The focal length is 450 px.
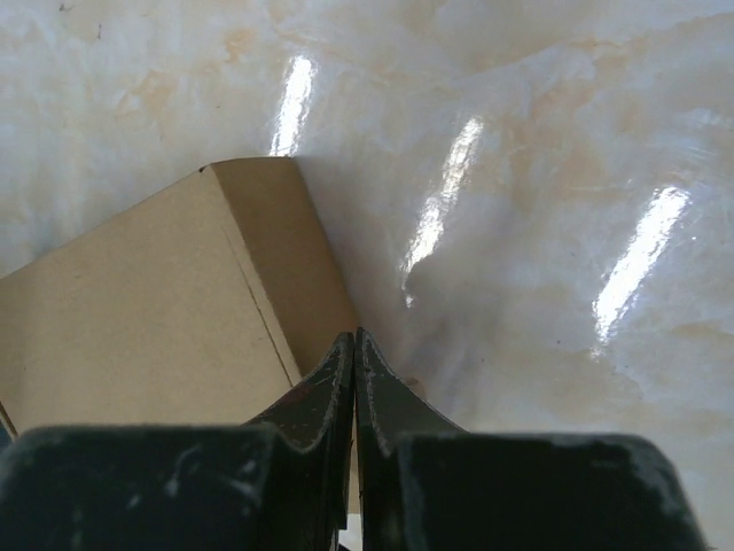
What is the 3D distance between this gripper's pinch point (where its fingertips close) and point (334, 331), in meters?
0.02

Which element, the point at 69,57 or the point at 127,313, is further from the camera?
the point at 69,57

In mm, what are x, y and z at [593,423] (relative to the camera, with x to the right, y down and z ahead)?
(85, 54, 167)

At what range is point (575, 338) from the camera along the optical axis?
0.529 feet

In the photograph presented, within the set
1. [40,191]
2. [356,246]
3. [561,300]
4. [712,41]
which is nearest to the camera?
[712,41]

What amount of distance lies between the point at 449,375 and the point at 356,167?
0.09 metres

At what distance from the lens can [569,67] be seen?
0.14m

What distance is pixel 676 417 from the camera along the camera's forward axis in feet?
0.51

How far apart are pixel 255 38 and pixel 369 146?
0.207 ft

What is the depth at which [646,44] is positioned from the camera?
0.431 ft

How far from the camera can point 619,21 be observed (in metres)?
0.13

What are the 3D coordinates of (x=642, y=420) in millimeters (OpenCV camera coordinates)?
(99, 51, 160)

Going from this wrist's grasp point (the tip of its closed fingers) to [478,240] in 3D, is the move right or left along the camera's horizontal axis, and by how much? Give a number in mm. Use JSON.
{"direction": "right", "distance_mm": 45}

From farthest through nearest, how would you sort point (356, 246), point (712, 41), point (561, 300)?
point (356, 246) > point (561, 300) > point (712, 41)

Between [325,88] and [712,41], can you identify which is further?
[325,88]

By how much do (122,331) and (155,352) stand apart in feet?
0.06

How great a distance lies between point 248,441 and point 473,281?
0.14 meters

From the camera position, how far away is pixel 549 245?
0.512ft

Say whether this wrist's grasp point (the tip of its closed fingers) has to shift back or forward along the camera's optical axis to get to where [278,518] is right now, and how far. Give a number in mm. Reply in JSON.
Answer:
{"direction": "back", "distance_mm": 116}

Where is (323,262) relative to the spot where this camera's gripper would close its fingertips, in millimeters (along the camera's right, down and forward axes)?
(-13, -27, 29)

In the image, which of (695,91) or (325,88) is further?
(325,88)

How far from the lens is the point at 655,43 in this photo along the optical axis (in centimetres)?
13.0

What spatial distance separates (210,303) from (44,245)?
0.551ft

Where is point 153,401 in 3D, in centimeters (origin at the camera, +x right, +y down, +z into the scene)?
(-8.3, 4.8, 17.4)

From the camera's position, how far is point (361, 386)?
0.10 meters

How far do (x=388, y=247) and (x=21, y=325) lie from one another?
163 mm

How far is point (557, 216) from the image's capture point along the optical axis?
0.15m
